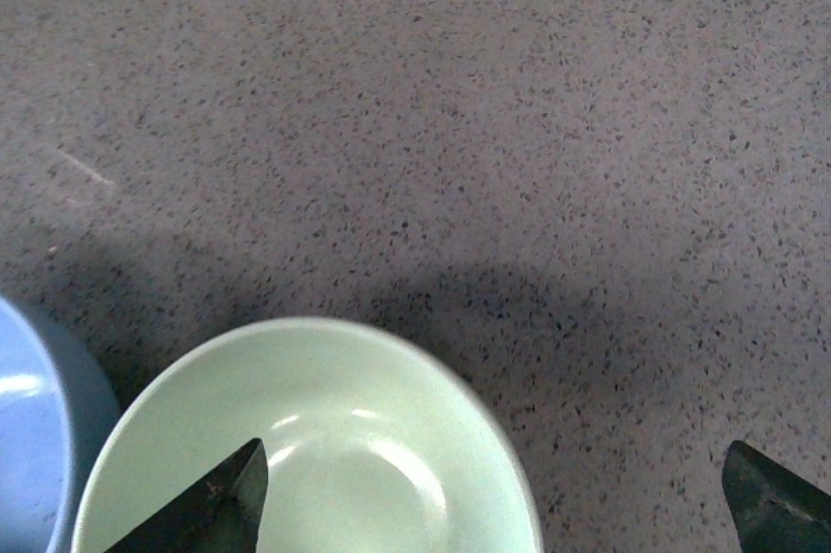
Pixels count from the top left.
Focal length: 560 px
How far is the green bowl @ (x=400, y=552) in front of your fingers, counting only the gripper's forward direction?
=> approximately 4.8 centimeters
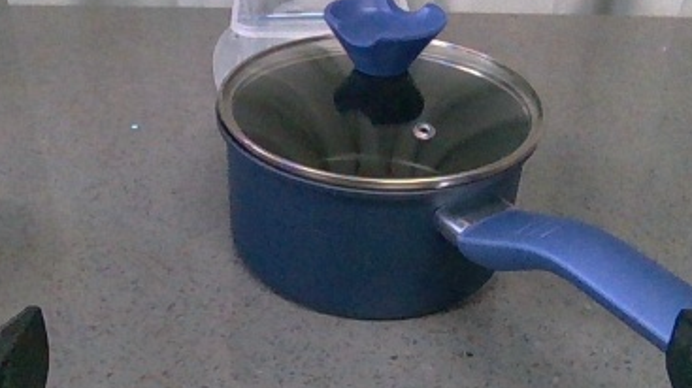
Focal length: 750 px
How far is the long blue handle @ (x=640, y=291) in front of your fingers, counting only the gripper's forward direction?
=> approximately 11.9 centimeters
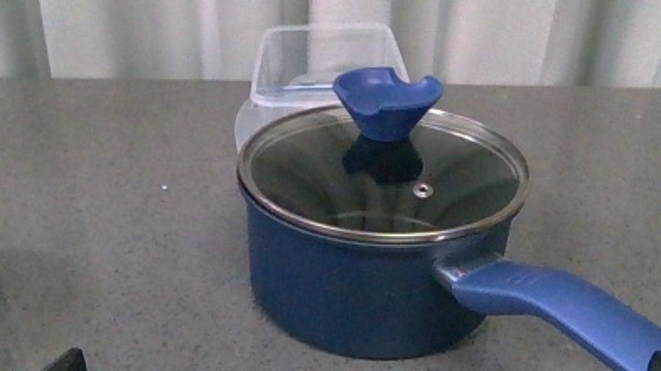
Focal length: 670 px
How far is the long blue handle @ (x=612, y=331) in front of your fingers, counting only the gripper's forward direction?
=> approximately 12.0 centimeters
